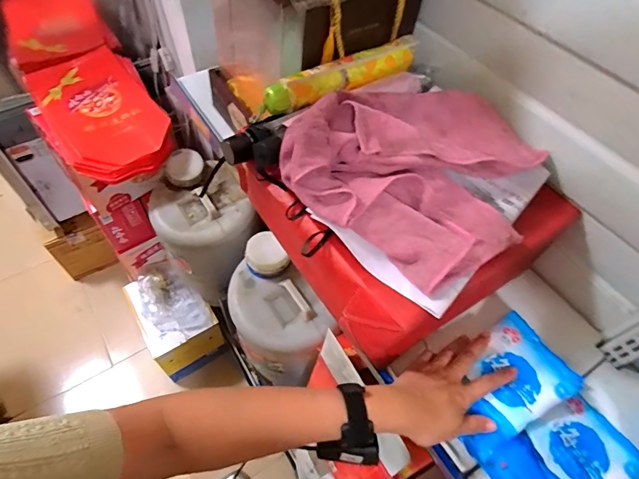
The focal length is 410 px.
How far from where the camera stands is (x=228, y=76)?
79.8 centimetres

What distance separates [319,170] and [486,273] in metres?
0.236

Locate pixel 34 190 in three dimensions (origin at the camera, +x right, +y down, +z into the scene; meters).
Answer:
(-0.919, -0.158, 1.272)

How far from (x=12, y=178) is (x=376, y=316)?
1296mm

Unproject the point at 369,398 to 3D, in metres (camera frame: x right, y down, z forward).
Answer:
(0.053, 0.169, 0.445)

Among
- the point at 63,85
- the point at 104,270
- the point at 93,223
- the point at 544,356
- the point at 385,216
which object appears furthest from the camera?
the point at 104,270

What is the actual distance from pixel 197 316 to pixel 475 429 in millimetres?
1045

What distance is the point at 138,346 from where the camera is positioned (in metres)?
1.817

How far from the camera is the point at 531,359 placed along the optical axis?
0.539 meters

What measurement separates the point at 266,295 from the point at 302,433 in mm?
472

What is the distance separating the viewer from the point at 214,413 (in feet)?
1.341

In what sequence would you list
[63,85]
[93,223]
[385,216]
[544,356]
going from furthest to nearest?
[93,223]
[63,85]
[544,356]
[385,216]

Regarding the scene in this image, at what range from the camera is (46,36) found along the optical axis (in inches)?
45.08

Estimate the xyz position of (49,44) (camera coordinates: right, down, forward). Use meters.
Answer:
(-0.760, -0.548, 1.110)

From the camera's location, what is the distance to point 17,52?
1098 millimetres

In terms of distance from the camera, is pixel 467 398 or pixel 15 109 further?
pixel 15 109

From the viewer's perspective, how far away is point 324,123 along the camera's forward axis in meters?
0.451

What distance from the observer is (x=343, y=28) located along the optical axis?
0.573 metres

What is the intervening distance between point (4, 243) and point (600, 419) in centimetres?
209.8

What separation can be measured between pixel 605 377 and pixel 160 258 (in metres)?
1.259

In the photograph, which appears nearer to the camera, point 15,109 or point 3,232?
point 15,109

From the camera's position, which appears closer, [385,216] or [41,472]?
[41,472]

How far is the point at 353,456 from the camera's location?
467 mm
